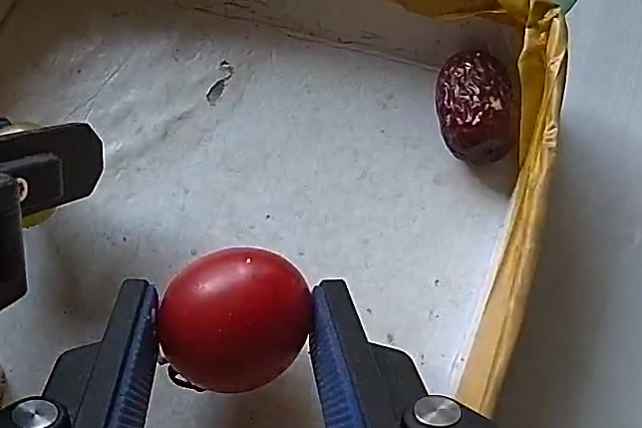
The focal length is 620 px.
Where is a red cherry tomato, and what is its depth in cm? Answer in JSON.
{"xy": [238, 314], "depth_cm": 10.6}
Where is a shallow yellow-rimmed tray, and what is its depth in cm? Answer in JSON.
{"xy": [249, 58], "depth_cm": 17.8}
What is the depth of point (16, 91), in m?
0.20
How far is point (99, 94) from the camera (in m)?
0.19
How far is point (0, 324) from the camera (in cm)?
16.0
